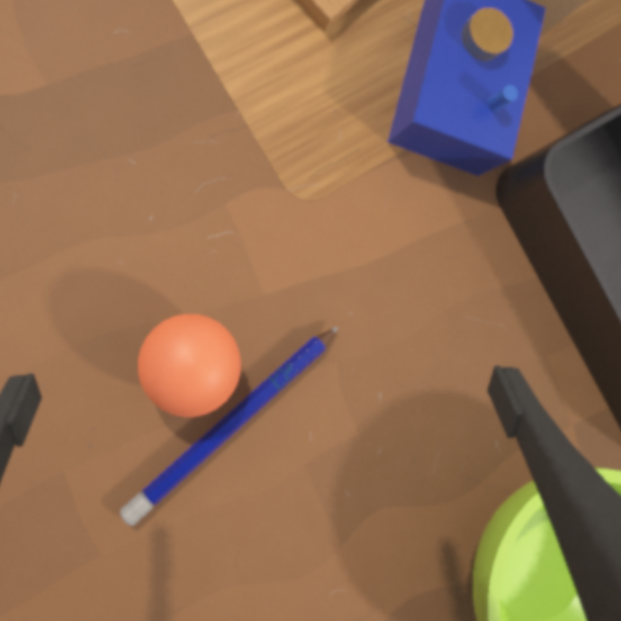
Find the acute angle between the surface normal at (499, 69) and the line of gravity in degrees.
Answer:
0
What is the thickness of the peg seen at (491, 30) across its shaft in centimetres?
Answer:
1.9
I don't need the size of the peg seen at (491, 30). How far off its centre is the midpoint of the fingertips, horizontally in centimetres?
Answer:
17.5
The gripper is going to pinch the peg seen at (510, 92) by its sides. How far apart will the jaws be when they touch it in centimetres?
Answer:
0.6
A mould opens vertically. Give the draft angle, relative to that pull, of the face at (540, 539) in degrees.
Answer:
90
